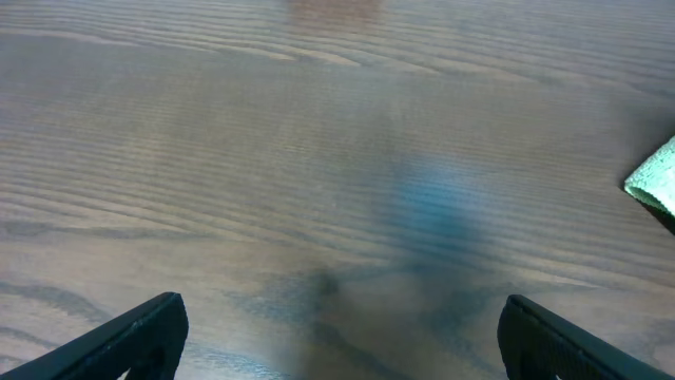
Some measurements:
the surface at (x=110, y=251) camera depth: 22.9 cm
the cloth at (x=657, y=173) distance from viewpoint: 23.0 cm
estimated depth of the surface at (x=267, y=27): 34.4 cm
camera range to the surface at (x=583, y=198): 24.3 cm
closest between the surface at (x=638, y=59) and the surface at (x=555, y=188): The surface at (x=555, y=188)
the surface at (x=542, y=117) distance to camera: 28.1 cm
distance camera to the surface at (x=89, y=96): 30.1 cm
true distance the surface at (x=583, y=198) to the cloth at (x=657, y=173): 4.7 cm
